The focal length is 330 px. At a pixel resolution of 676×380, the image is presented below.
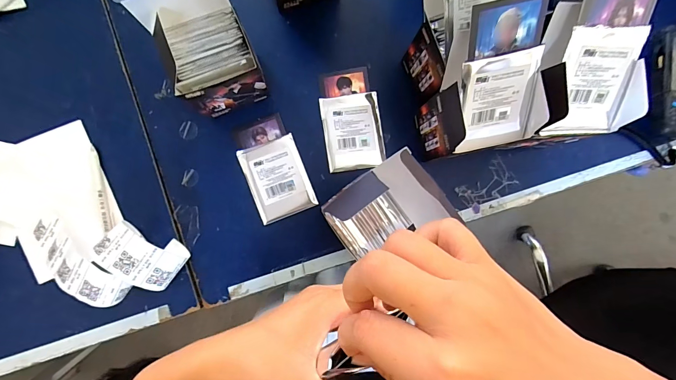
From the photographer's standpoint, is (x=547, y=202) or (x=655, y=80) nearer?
(x=655, y=80)

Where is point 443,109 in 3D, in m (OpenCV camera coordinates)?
(0.117, -0.088, 0.363)

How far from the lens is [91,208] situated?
421 mm

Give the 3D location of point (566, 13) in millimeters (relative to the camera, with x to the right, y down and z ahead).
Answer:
(226, -174, 325)

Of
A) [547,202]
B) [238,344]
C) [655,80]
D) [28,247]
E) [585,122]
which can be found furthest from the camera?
[547,202]

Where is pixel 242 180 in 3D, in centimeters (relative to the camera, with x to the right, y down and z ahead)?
(-13.1, -1.3, 45.1)

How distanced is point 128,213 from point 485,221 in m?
1.28

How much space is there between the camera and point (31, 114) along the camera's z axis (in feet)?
1.44

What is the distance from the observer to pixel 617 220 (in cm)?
130.4

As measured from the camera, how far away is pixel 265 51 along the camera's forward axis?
45.8 cm

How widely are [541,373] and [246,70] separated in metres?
0.35

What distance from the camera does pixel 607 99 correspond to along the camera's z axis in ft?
1.16

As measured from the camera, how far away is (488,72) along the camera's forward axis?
1.040 ft

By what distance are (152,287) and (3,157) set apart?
0.27 metres

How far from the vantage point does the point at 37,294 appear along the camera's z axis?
0.43 meters

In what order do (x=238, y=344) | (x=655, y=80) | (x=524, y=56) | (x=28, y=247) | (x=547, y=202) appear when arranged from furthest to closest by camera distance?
(x=547, y=202)
(x=655, y=80)
(x=28, y=247)
(x=524, y=56)
(x=238, y=344)

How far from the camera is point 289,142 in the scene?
17.86 inches

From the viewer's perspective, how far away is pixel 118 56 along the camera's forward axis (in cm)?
44.8

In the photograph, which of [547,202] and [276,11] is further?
[547,202]

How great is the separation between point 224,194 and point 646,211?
163.1 centimetres

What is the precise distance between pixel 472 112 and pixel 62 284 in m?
0.50

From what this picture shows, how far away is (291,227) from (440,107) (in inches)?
9.73

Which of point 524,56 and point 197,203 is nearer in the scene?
point 524,56
